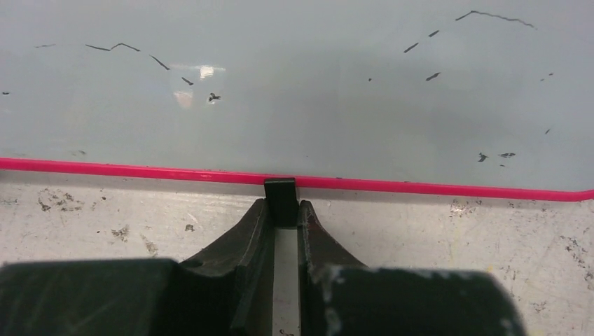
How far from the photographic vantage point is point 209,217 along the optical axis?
151mm

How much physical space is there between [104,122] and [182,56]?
53 mm

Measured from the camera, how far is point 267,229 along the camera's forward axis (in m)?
0.12

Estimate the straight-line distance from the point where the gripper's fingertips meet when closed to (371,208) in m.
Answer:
0.04

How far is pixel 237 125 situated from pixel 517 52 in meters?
0.17

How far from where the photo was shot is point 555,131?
0.17 metres

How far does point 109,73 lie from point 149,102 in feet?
0.09

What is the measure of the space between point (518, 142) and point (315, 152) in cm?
11.4

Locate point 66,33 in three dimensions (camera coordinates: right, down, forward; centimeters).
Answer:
(-12.4, -7.5, 16.3)

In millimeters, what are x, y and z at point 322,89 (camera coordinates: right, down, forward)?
(15, -45, 165)

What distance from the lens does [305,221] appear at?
0.362 ft

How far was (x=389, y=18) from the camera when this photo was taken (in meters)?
0.18

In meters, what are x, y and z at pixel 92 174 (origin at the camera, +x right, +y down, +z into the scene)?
(-0.102, 0.001, 0.152)

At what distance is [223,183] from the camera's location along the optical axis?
6.08 inches

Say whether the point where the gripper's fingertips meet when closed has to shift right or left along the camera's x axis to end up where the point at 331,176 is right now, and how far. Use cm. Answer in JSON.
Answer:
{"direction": "right", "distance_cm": 2.4}

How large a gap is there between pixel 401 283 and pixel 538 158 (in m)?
0.18

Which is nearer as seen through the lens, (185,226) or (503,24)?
(185,226)

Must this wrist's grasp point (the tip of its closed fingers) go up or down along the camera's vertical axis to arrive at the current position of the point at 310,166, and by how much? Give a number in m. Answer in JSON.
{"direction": "up", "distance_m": 0.020}

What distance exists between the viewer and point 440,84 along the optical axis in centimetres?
16.9

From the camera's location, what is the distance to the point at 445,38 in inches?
6.83

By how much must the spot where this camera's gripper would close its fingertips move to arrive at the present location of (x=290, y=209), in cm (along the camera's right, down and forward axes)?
(0.3, 0.1, -0.8)

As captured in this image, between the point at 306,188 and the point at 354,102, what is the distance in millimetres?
54

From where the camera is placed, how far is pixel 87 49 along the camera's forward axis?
16.2cm

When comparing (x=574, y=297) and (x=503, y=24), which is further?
(x=503, y=24)
